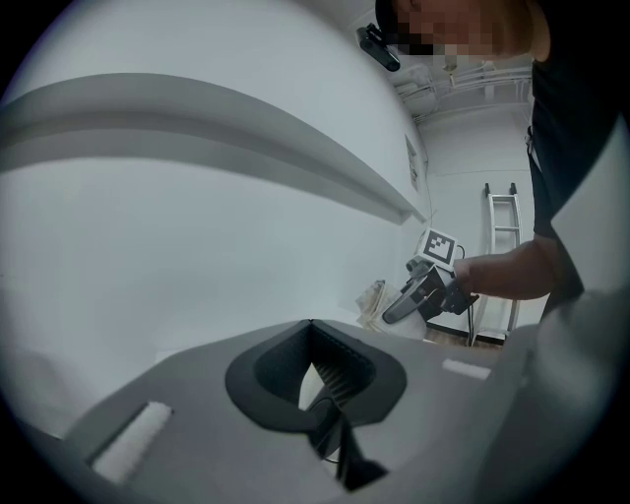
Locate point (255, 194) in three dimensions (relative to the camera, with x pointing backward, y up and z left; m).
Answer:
(-0.429, 0.173, 0.178)

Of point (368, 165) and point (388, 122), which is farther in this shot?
point (388, 122)

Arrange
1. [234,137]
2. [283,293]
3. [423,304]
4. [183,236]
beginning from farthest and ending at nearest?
[283,293]
[234,137]
[183,236]
[423,304]

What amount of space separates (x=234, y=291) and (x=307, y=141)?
542mm

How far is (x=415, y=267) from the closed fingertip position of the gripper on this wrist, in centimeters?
25.9

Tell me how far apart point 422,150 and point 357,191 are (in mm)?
1732

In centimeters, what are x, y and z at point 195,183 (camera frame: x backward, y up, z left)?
(-31.6, 17.8, 31.3)

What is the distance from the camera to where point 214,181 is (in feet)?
1.138

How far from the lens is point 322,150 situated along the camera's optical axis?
0.483 meters

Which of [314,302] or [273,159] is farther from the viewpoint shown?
[314,302]

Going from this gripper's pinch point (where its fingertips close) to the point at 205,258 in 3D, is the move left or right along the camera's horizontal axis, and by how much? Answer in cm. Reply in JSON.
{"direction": "left", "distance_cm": 30.3}

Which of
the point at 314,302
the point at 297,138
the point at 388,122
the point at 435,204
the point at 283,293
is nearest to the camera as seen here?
the point at 297,138

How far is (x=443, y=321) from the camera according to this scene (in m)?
1.395

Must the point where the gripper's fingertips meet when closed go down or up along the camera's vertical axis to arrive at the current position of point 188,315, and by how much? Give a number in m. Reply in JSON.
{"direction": "down", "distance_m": 0.132}

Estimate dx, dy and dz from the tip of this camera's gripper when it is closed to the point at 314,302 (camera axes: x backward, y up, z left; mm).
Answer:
(-526, -179, 1)

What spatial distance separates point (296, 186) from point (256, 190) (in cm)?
15.7

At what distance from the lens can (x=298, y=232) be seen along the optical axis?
547 millimetres

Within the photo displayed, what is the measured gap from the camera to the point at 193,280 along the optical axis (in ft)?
1.108

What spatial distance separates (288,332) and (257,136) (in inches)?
21.93

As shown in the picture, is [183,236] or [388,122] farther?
[388,122]

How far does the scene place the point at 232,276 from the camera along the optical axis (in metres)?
0.409

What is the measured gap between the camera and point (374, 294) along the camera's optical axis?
256 millimetres

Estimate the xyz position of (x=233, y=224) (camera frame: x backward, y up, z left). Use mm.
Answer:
(-398, 73, 229)

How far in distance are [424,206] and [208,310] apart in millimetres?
1994

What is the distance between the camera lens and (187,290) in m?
0.328

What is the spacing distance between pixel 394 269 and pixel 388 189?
2.466ft

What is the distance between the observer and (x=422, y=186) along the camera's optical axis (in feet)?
4.593
